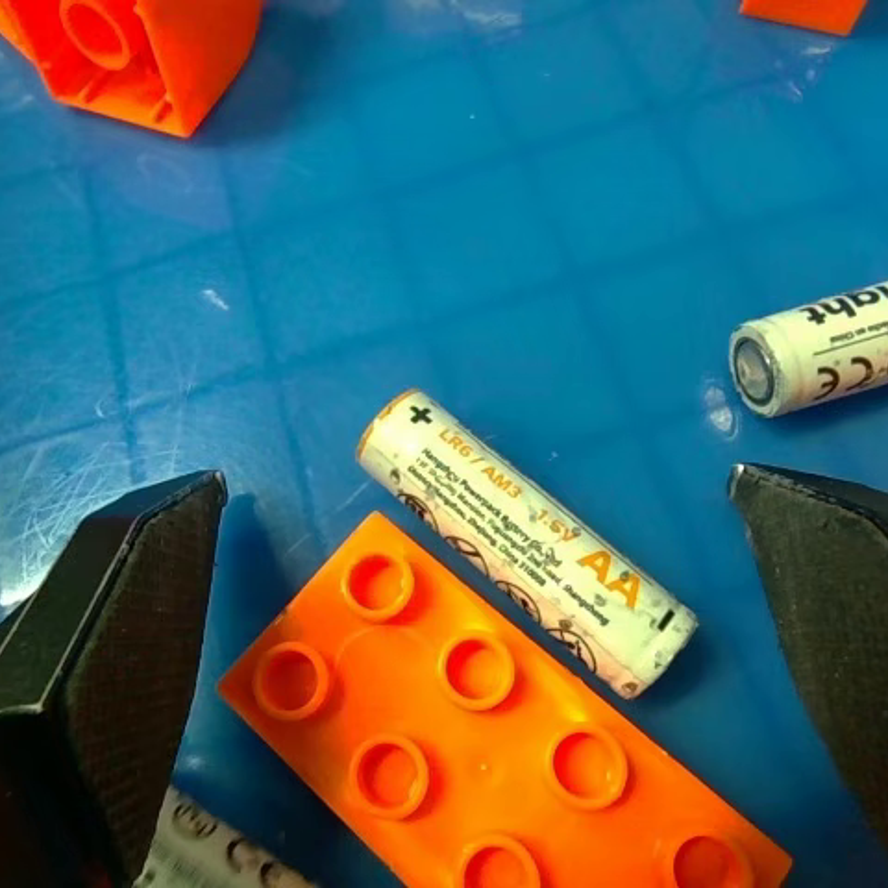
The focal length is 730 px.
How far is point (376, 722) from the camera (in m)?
0.09
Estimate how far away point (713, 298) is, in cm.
11.8
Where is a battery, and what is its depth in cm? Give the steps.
Pixel: (526, 541)
Edge pixels: (376, 418), (668, 663)
Size in the image = √((668 - 376)² + (663 - 418)²) = 381 px
True size ≈ 4.9 cm
Depth = focal length × true size / size in the image = 730 × 4.9 / 381 = 9.4 cm
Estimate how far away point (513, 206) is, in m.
0.13
